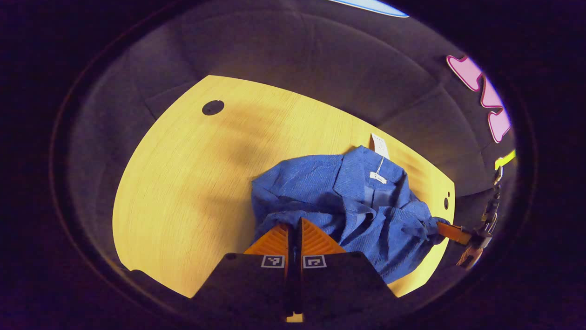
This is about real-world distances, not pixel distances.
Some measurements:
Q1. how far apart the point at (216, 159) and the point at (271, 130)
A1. 13.8 centimetres.

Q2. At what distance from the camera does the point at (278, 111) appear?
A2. 34.0 centimetres.

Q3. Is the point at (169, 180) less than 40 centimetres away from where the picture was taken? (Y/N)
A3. Y.

